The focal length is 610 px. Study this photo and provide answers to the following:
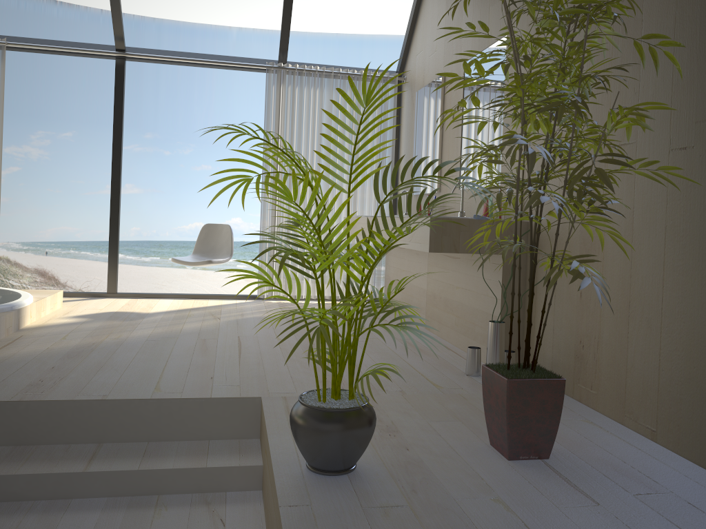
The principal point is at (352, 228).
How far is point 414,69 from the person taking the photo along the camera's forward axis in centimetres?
529

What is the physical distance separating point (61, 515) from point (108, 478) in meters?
0.18

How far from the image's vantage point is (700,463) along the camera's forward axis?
195cm

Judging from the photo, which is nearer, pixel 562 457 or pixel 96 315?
pixel 562 457

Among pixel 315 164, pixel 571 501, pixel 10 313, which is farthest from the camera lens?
pixel 315 164

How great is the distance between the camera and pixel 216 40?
15336mm

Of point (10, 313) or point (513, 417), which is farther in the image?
point (10, 313)

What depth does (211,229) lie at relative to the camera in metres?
5.11

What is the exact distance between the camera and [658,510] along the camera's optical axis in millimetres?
1627

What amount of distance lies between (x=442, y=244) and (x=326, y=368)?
1326 millimetres

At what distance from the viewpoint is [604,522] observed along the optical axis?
5.08 ft

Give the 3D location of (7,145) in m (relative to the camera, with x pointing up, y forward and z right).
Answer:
(1.82, 13.52, -7.66)

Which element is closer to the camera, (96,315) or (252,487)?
(252,487)

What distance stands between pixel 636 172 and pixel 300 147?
3.84m

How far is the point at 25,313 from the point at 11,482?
1961 mm

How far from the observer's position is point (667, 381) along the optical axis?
2.11 meters

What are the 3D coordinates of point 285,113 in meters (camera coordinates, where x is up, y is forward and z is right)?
(1.01, 5.36, -0.60)

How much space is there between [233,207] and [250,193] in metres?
0.56

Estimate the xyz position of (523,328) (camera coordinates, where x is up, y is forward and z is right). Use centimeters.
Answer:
(-52, 315, 88)

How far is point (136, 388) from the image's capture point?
256cm

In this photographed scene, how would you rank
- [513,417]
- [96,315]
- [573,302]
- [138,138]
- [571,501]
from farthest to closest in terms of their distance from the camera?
[138,138], [96,315], [573,302], [513,417], [571,501]

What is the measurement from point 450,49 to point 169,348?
2804 mm

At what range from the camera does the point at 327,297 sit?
18.0ft
